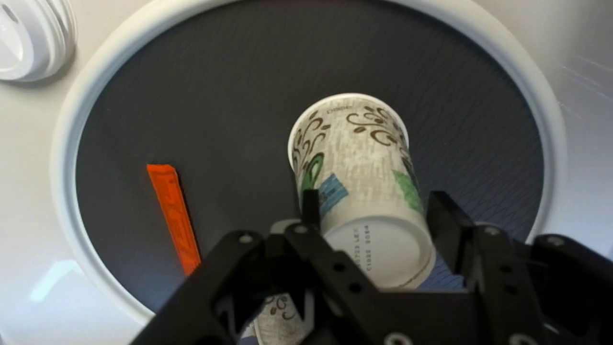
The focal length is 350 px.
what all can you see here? there are patterned paper cups, a white lid, a thin orange packet, a round dark surface with a white rim, and a black gripper.
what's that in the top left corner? a white plastic cup lid
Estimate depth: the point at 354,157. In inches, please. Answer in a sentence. It's roughly 7.4 inches from the lens.
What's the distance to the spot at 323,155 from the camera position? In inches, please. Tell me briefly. Around 7.9 inches.
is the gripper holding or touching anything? it has a patterned paper cup between its black fingers.
